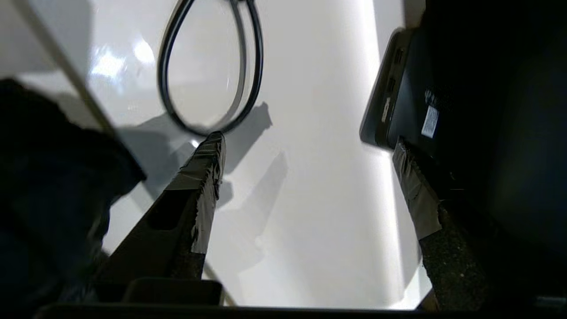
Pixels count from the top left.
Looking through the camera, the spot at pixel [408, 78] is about 263 mm away.
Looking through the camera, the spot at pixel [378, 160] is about 306 mm away.
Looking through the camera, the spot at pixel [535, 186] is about 384 mm away.
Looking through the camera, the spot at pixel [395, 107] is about 262 mm away.
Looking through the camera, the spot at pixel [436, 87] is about 289 mm away.
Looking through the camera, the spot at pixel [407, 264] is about 412 mm away.
